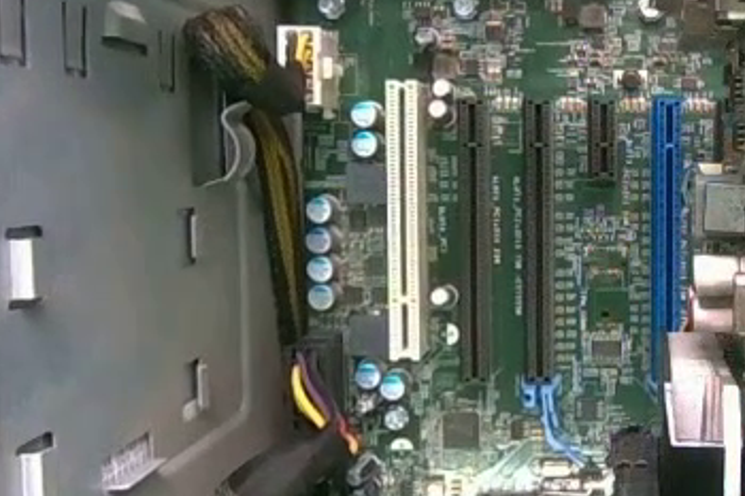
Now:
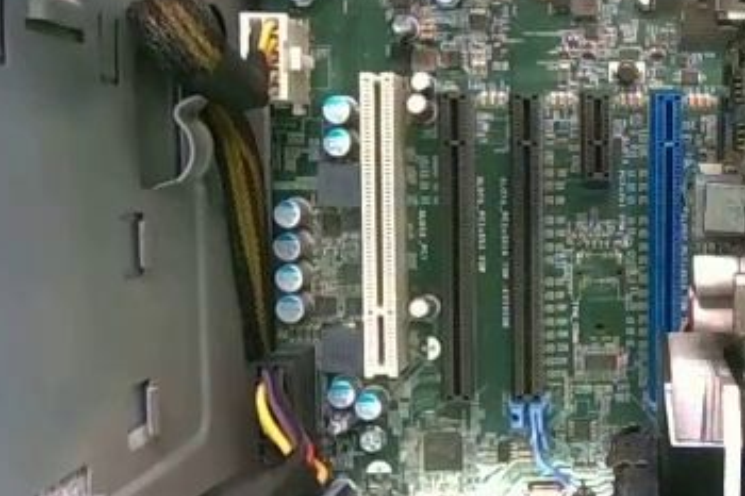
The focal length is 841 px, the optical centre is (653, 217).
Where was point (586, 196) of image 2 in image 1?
[593, 194]
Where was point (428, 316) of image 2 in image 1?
[448, 304]
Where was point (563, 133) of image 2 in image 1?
[571, 135]
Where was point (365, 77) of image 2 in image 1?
[390, 84]
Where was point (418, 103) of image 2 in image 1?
[439, 108]
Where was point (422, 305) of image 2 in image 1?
[442, 294]
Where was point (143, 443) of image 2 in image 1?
[195, 415]
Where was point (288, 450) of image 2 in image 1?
[322, 424]
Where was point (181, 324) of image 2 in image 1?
[226, 310]
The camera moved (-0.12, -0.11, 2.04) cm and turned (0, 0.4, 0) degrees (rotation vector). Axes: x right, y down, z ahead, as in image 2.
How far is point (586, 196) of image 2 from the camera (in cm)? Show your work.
In image 1: (593, 194)
Lens distortion: small
With the camera's turn undone = (593, 194) rotated by (0, -0.4, 0) degrees = (587, 194)
Disparity in y = 194 − 196 = -2 px, too small to triangulate
Depth by eye ≈ 25.0 cm
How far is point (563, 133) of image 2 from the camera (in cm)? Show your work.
In image 1: (571, 135)
Lens distortion: small
With the camera's turn undone = (571, 135) rotated by (0, -0.4, 0) degrees = (565, 135)
Disparity in x = 565 − 563 = 2 px, too small to triangulate
Depth by eye ≈ 24.8 cm
